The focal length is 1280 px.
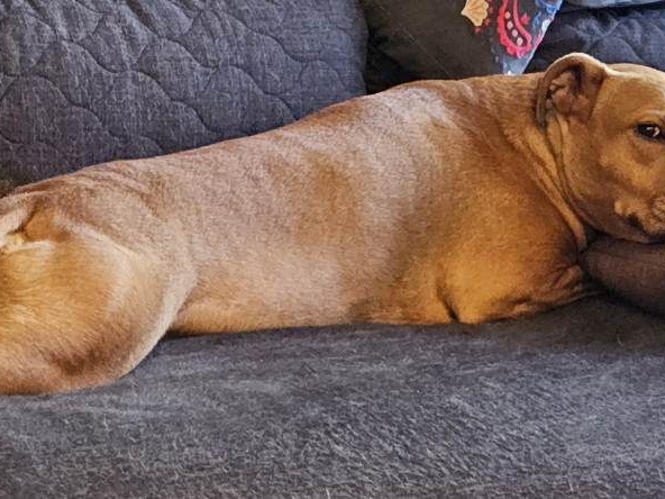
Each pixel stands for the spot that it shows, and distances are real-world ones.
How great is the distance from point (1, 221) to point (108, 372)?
0.25 metres

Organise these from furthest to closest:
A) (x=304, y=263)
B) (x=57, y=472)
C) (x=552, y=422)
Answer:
1. (x=304, y=263)
2. (x=552, y=422)
3. (x=57, y=472)

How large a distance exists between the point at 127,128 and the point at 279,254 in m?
0.36

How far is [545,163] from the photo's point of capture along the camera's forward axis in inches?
81.8

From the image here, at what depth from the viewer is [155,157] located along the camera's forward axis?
1895mm

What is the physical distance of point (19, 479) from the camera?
123 centimetres

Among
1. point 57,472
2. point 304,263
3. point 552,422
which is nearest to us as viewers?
point 57,472

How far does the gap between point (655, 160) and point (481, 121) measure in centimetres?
29

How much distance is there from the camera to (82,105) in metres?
1.98

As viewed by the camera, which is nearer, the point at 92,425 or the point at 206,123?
the point at 92,425

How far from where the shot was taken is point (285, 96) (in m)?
2.17

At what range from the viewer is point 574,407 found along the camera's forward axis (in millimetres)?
1531

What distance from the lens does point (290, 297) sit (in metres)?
1.87

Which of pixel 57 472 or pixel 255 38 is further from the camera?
pixel 255 38

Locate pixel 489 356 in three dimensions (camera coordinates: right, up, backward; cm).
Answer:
(20, -14, -173)

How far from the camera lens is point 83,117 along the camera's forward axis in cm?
199

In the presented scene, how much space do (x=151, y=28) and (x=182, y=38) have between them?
54mm

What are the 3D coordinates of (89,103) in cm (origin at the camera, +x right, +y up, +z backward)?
(-38, 23, -199)

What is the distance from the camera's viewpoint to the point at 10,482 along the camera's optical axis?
1220 mm

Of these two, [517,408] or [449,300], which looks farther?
[449,300]

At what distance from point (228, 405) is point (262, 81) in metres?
0.82

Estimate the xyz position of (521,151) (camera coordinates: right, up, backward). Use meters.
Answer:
(0.30, 0.16, -2.09)

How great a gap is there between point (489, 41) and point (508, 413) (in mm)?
948
